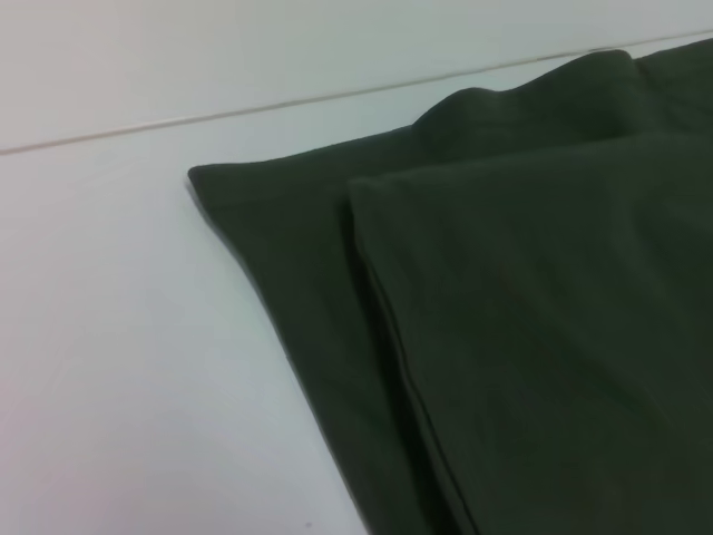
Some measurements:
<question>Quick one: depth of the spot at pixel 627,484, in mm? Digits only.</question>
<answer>222</answer>
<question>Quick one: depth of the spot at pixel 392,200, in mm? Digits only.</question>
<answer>280</answer>
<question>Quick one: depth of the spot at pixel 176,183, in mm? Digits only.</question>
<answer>279</answer>
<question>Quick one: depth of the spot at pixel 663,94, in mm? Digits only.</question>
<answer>349</answer>
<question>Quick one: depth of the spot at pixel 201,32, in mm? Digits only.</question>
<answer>338</answer>
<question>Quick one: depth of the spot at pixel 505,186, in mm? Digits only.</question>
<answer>291</answer>
